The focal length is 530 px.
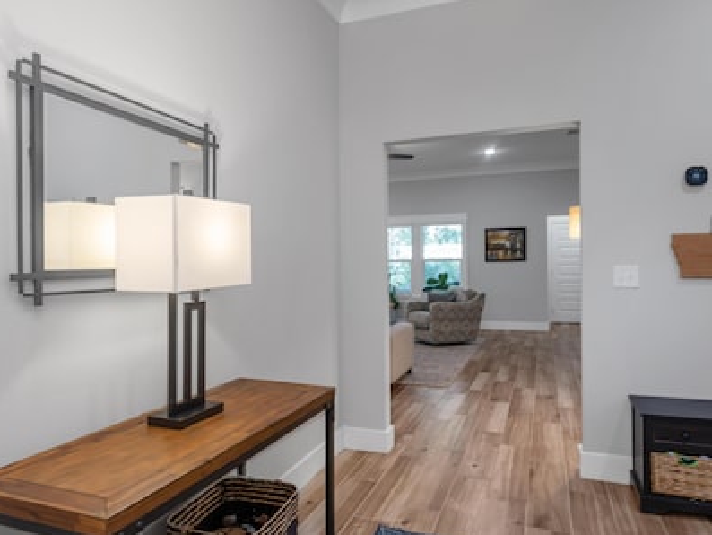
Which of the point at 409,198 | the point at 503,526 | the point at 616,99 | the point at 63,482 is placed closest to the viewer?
the point at 63,482

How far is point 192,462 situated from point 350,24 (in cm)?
311

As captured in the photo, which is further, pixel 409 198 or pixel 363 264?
pixel 409 198

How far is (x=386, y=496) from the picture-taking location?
286 centimetres

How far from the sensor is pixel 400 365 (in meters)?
5.49

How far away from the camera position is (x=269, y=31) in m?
2.70

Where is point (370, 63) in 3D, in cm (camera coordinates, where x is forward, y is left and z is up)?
(353, -9, 135)

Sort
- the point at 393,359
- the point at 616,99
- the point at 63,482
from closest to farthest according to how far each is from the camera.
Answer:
the point at 63,482 → the point at 616,99 → the point at 393,359

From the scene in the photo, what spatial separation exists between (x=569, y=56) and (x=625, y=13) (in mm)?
339

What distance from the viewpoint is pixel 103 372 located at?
1611mm

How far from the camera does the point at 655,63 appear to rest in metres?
2.99

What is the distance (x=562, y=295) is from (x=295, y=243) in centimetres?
801

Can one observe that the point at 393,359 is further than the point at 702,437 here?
Yes

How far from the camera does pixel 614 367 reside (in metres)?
3.08

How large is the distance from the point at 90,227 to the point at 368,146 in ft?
7.51

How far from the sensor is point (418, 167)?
30.3 ft

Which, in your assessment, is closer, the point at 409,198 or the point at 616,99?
the point at 616,99

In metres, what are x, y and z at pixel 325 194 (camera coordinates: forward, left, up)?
(3.35, 0.20, 0.46)

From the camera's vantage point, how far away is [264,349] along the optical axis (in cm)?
258

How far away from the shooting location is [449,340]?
25.7 ft

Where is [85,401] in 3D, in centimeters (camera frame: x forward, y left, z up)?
(154, 81, -40)

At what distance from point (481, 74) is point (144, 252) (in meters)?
2.55

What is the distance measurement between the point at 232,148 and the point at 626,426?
2587 millimetres
